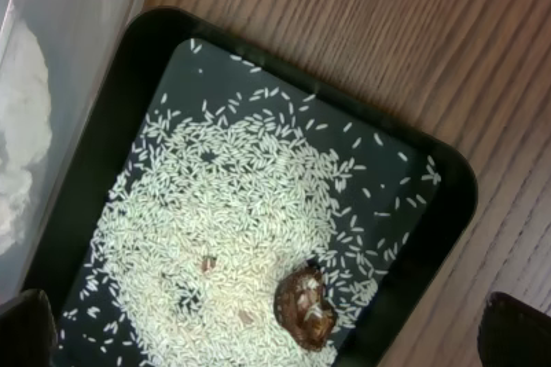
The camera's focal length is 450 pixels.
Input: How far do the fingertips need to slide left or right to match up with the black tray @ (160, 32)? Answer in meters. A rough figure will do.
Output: 0.06 m to the left.
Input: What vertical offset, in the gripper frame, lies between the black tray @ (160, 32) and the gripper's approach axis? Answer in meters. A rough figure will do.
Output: 0.03 m up.
